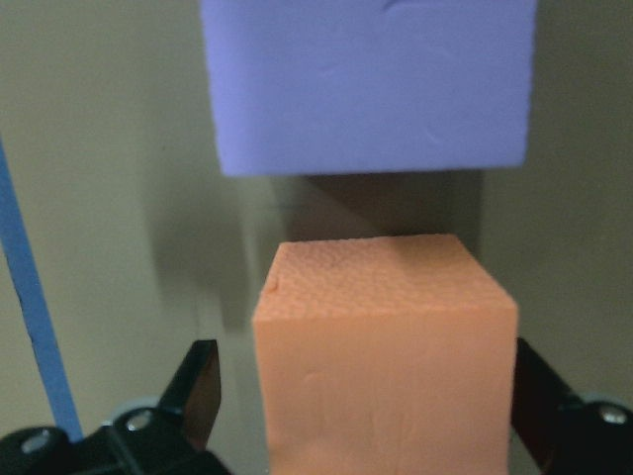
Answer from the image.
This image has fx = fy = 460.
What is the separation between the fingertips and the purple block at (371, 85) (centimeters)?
9.9 cm from the fingertips.

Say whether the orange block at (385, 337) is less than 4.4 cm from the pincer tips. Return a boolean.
false

